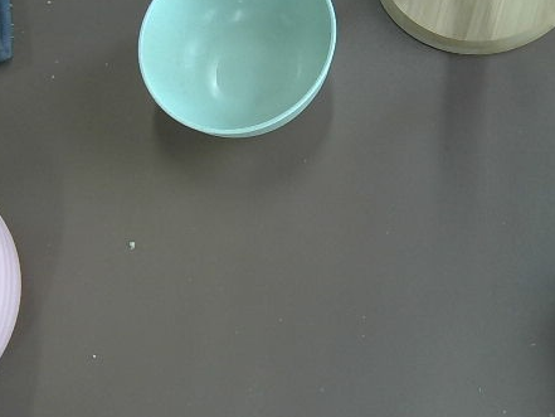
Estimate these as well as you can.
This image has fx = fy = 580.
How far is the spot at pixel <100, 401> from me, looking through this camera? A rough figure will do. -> 0.41 m.
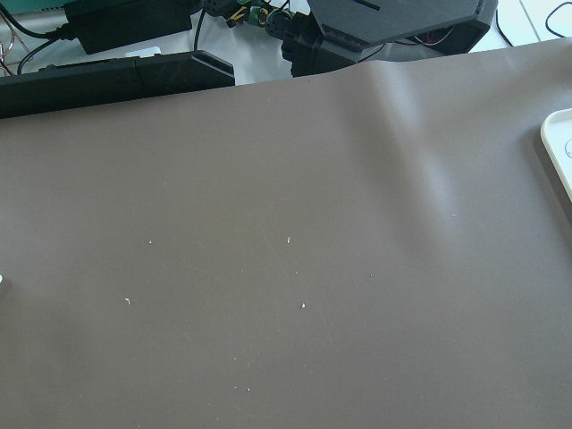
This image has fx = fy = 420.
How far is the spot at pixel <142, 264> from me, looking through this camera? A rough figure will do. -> 0.43 m.
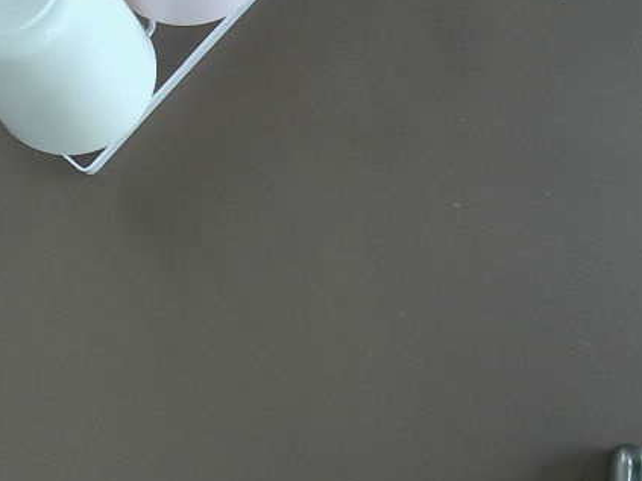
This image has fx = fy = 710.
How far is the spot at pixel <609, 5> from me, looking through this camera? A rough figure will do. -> 0.42 m.
